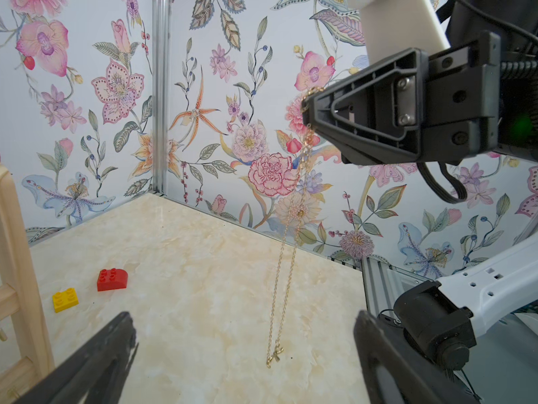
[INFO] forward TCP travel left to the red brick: 25.1cm
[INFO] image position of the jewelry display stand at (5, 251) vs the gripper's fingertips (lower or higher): higher
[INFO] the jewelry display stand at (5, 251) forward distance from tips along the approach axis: 7.7cm
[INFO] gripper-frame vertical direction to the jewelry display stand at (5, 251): down
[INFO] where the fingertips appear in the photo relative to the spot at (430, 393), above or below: above
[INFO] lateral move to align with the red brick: left: 25.0cm
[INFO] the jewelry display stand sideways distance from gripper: left: 18.7cm
